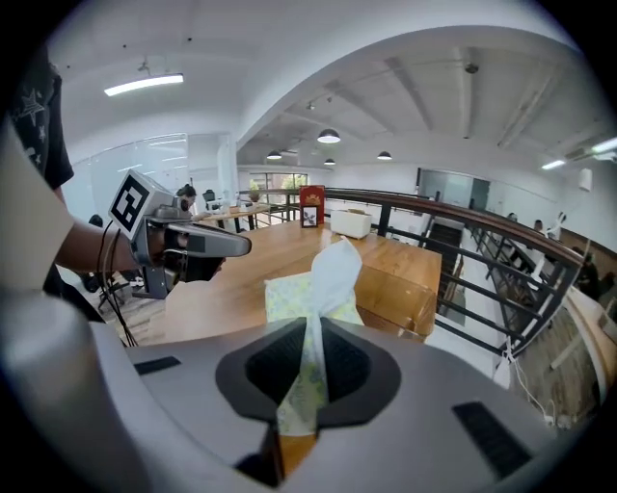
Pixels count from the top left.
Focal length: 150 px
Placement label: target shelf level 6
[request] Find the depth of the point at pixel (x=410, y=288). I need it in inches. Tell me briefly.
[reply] Around 10.5 inches.
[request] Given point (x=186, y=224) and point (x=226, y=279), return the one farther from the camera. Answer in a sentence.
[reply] The farther one is point (x=226, y=279).
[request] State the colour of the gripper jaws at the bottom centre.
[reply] The gripper jaws are black.
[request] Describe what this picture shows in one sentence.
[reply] A wrist-style fisheye camera view shows a gripper holding a white and patterned piece of soft material over a wooden table, with a second hand-held gripper on the left and an office with railings behind.
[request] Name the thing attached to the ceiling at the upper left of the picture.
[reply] A long light fixture
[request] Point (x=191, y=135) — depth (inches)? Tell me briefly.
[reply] Depth: 87.4 inches.
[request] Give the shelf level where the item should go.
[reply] Level 6
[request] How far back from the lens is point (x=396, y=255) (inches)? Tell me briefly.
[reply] Maybe 24.0 inches.
